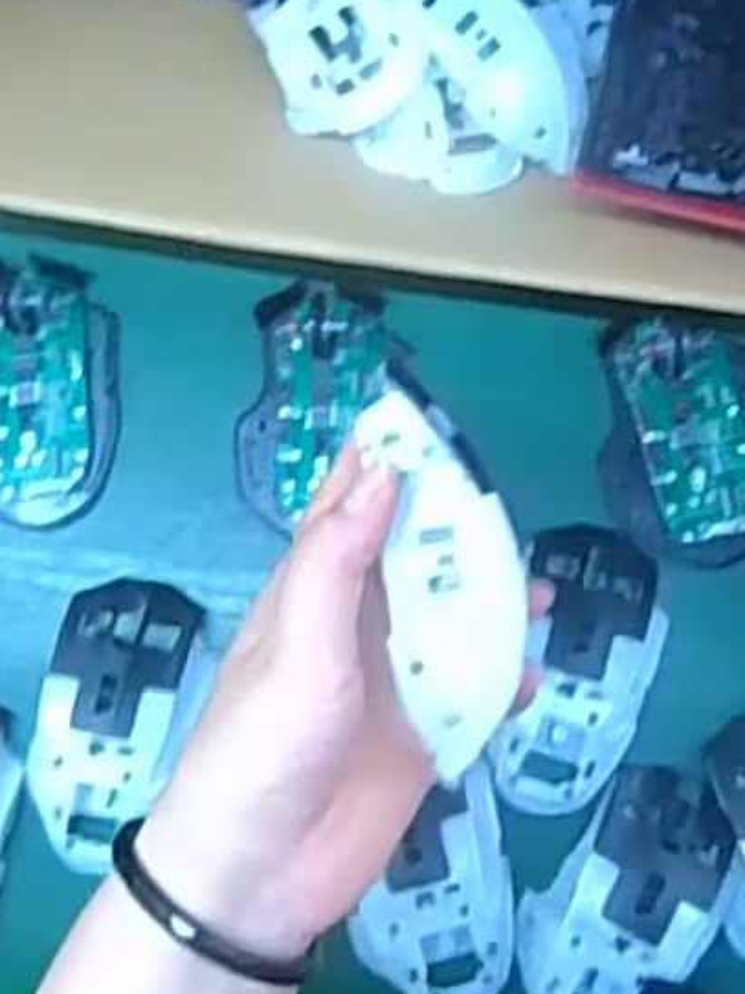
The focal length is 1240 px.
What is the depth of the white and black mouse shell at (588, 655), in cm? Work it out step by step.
Endpoints: (611, 529), (553, 818)
Actual size ≈ 12.1 cm
Size in the image = √((611 - 553)² + (818 - 529)²) = 295 px
Depth = focal length · actual size / size in the image = 1240 · 12.1 / 295 = 50.9 cm
